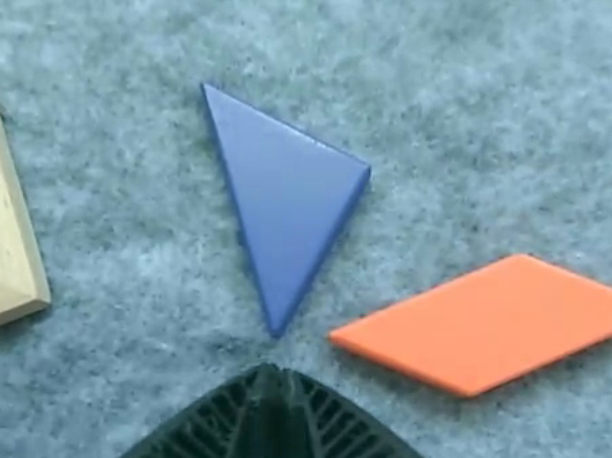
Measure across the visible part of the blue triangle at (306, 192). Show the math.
Physical size ~ 3.4 cm
Edge pixels: (236, 211), (369, 176)
Size in the image = sqrt((369 - 236)**2 + (211 - 176)**2) = 138 px
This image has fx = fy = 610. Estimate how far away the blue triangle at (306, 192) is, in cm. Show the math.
Depth = focal length * physical size / size in the image = 610 * 3.4 / 138 = 15.0 cm
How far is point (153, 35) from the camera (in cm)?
16.9
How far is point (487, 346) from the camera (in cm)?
14.2
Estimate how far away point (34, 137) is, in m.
0.162
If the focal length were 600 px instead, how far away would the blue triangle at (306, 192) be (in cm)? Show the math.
Depth = focal length * physical size / size in the image = 600 * 3.4 / 138 = 14.8 cm
